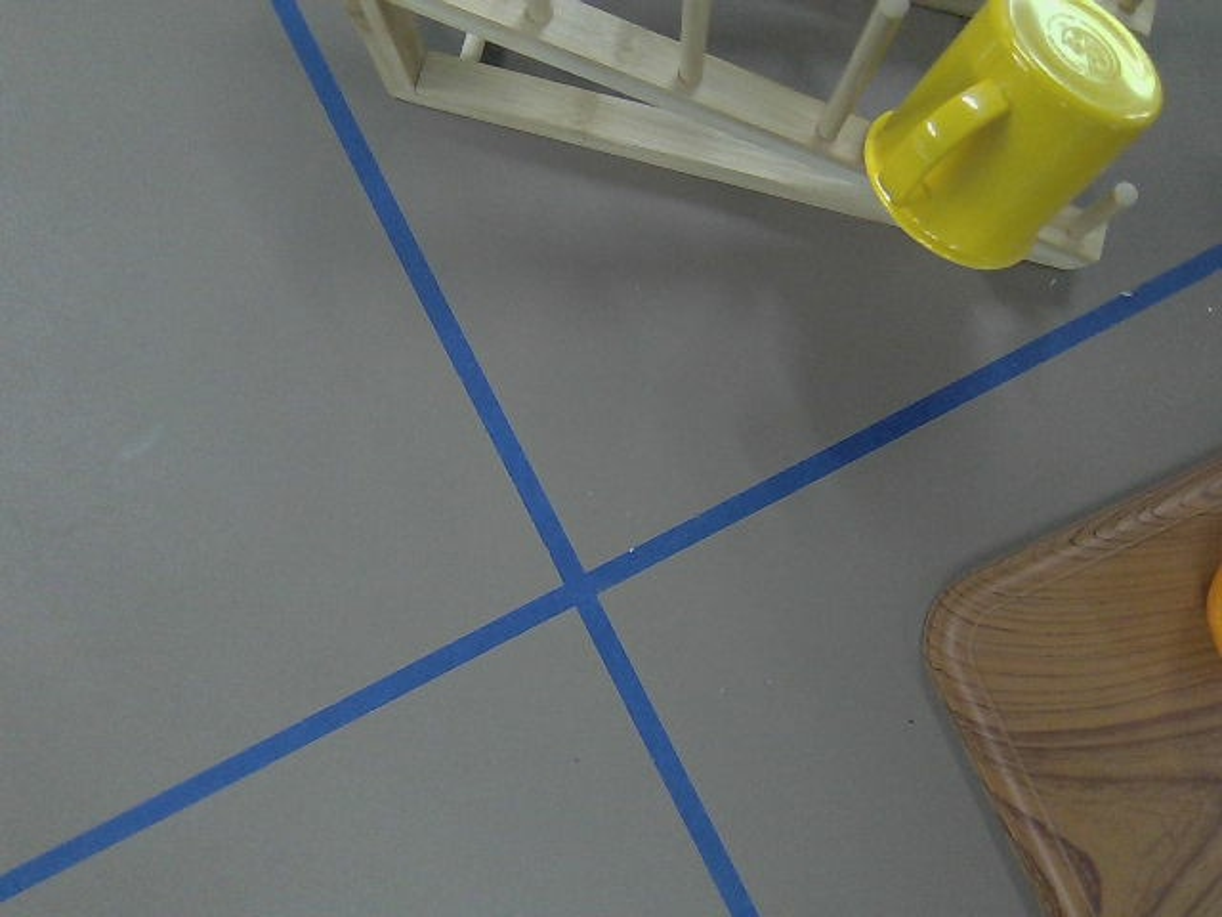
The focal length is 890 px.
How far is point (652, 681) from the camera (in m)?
0.371
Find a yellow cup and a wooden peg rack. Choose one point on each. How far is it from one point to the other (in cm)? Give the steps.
Yellow cup: pixel (1012, 125), depth ≈ 27.8 cm
Wooden peg rack: pixel (631, 125), depth ≈ 37.5 cm
Difference in the image plane ≈ 12.3 cm
Depth difference = 37.5 − 27.8 = 9.7 cm
Straight-line distance = √(difference in the image plane² + depth difference²) = √(12.3² + 9.7²) = 15.7 cm
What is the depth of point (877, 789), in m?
0.364
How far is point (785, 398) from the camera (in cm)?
38.0
